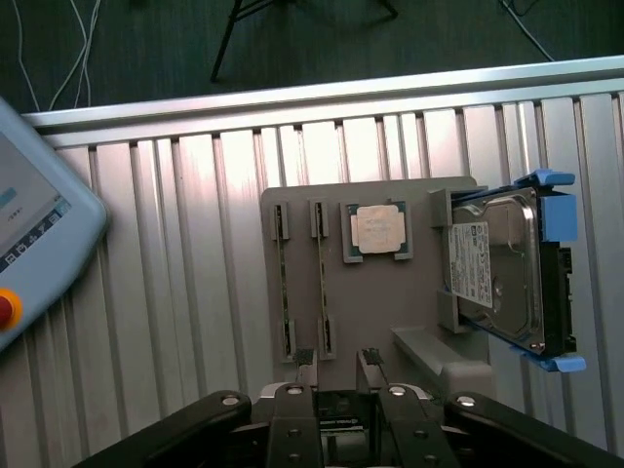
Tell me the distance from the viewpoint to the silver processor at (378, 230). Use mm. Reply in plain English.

The silver processor at (378, 230) has a depth from the camera of 349 mm.

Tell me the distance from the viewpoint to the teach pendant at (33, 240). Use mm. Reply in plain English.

The teach pendant at (33, 240) has a depth from the camera of 331 mm.

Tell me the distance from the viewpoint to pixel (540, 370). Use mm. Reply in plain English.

Pixel (540, 370) has a depth from the camera of 376 mm.

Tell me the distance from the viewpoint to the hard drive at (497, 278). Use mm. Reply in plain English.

The hard drive at (497, 278) has a depth from the camera of 260 mm.

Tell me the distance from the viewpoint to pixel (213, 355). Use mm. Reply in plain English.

Pixel (213, 355) has a depth from the camera of 366 mm.

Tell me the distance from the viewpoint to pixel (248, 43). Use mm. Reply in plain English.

Pixel (248, 43) has a depth from the camera of 1184 mm.

